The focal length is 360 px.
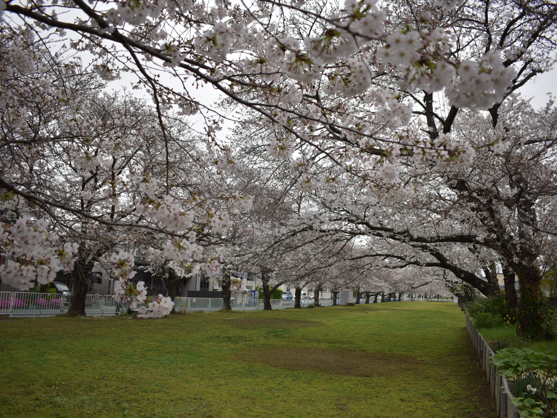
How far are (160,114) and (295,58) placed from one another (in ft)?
4.84

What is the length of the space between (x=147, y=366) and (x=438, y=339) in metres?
11.2

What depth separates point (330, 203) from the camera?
10.3m

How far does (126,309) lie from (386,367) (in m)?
15.5

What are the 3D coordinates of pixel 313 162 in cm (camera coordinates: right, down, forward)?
(68, -90, 696)

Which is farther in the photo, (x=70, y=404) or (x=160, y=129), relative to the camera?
(x=160, y=129)

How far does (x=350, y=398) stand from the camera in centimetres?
596

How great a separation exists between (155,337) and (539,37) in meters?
12.8

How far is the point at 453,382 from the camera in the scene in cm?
706

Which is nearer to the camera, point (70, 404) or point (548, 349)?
point (70, 404)

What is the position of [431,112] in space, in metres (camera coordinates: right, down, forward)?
(3.60, -2.26, 8.49)

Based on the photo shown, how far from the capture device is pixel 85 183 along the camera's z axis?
12927 mm

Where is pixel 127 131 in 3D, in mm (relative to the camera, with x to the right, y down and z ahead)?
(-3886, -1994, 9309)

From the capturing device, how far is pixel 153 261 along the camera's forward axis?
59.8 ft

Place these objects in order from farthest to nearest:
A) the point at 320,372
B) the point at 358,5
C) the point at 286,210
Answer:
the point at 286,210 > the point at 320,372 > the point at 358,5

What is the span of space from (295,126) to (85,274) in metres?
13.3

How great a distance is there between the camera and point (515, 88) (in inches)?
336

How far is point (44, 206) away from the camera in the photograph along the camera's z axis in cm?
298

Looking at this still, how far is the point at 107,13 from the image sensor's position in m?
2.59

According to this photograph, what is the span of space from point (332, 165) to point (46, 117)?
18.6 ft

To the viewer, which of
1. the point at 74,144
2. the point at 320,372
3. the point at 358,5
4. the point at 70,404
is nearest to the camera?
the point at 358,5

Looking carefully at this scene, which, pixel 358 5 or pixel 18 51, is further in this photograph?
pixel 18 51

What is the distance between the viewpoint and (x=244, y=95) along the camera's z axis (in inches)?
255
